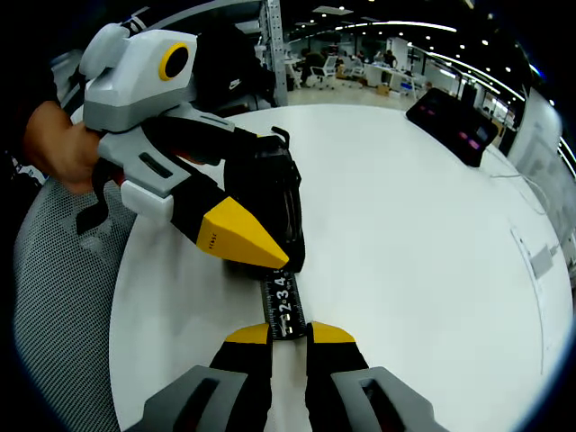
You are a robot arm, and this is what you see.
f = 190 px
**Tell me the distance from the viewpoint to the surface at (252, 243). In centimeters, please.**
10.5cm

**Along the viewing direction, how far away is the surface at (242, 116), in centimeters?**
40.4cm

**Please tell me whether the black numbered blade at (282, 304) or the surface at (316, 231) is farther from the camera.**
the surface at (316, 231)

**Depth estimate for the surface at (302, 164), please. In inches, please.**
9.7in

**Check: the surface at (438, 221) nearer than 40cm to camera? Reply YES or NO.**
YES

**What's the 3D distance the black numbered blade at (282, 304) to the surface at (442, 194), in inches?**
9.7in

